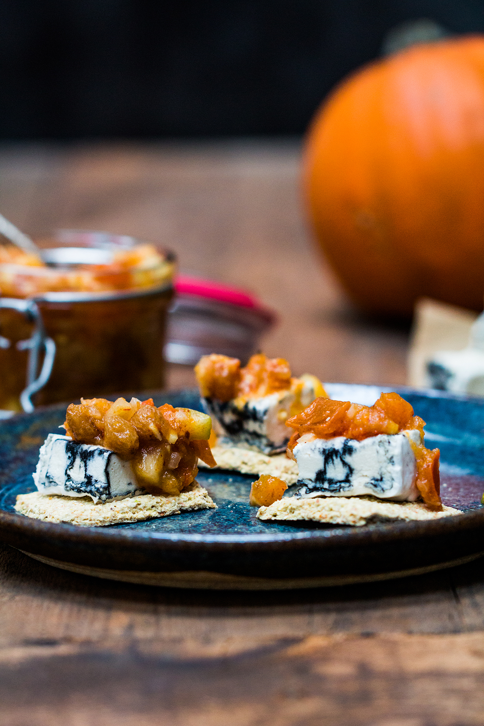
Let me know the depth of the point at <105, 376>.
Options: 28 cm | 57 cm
57 cm
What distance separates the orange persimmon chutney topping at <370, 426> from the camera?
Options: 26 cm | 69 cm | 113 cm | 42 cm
42 cm
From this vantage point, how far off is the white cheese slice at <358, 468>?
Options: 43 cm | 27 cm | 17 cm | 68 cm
43 cm
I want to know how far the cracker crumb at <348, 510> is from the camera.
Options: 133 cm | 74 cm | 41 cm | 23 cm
41 cm
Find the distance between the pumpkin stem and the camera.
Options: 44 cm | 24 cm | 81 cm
81 cm
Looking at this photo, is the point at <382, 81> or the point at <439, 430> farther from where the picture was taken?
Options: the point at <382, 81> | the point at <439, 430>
the point at <382, 81>
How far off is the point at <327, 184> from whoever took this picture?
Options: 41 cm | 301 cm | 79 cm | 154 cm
79 cm
